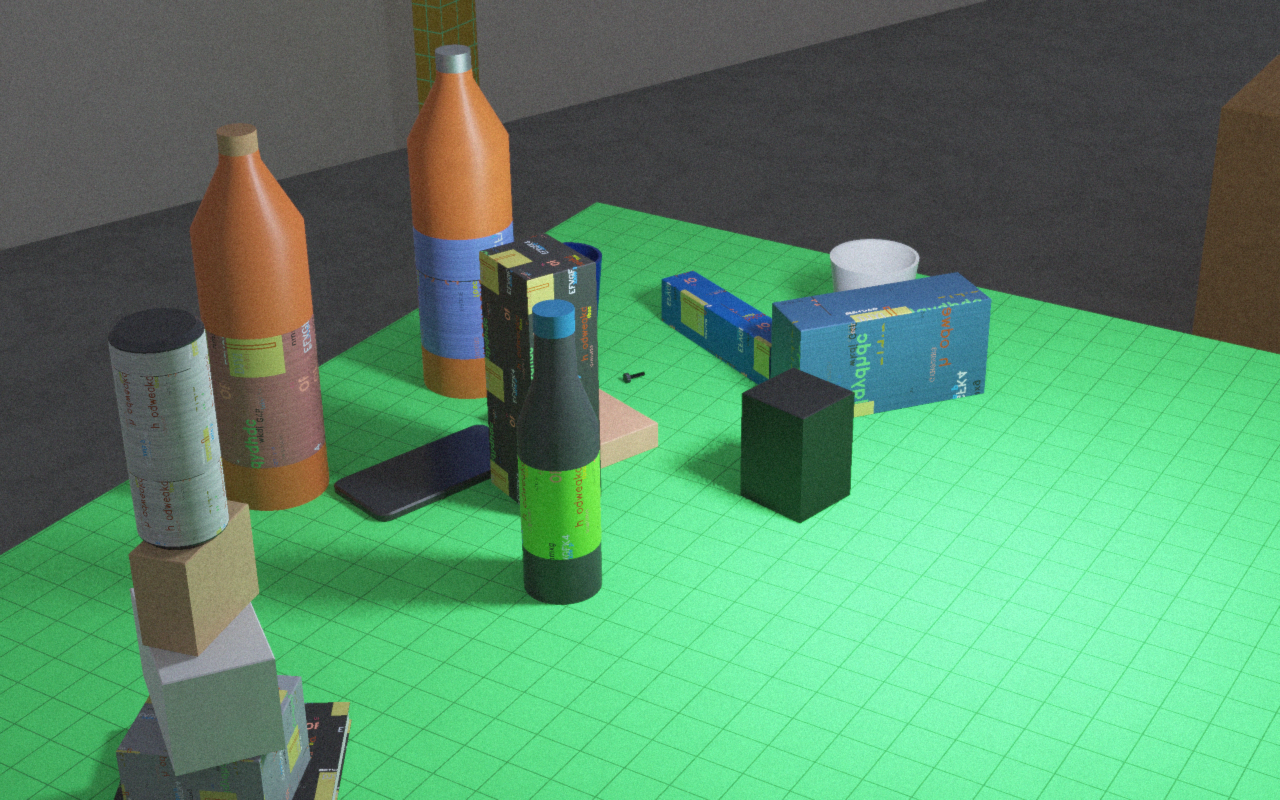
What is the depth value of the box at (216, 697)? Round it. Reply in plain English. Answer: By my estimate, the box at (216, 697) is 1.2 m from the camera.
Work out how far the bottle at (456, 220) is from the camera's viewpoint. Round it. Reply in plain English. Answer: The distance from the camera to the bottle at (456, 220) is 1.7 m.
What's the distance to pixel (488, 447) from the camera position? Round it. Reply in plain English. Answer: The range from the camera to pixel (488, 447) is 1.7 m.
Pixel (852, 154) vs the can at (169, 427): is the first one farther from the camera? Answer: Yes.
